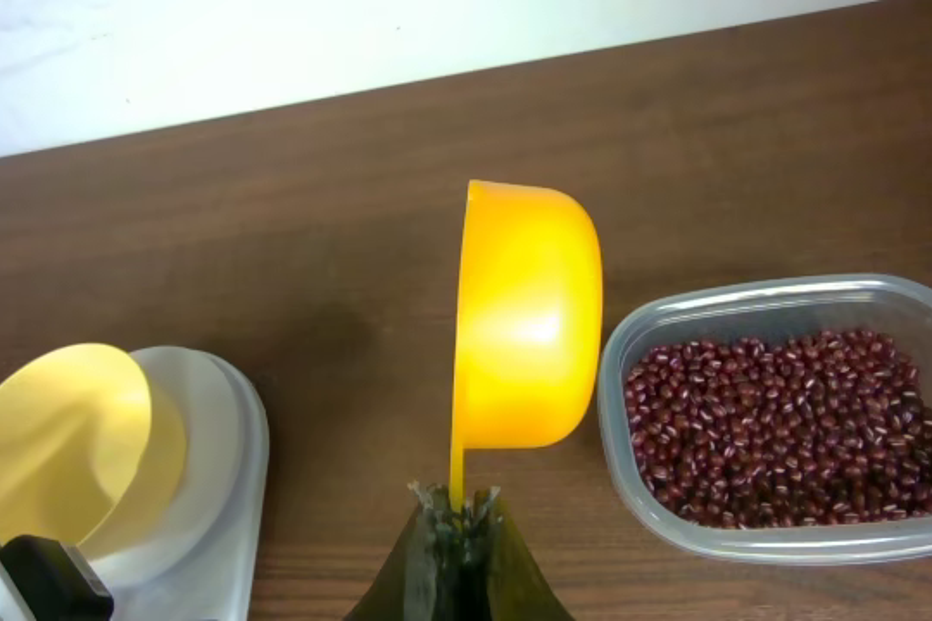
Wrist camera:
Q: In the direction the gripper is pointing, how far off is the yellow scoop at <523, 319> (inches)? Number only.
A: 0.5
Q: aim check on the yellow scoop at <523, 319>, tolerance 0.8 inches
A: No.
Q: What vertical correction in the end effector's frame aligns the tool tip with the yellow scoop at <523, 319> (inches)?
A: up 1.2
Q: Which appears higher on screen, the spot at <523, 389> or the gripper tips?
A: The spot at <523, 389>.
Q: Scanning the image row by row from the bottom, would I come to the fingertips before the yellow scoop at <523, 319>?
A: Yes.
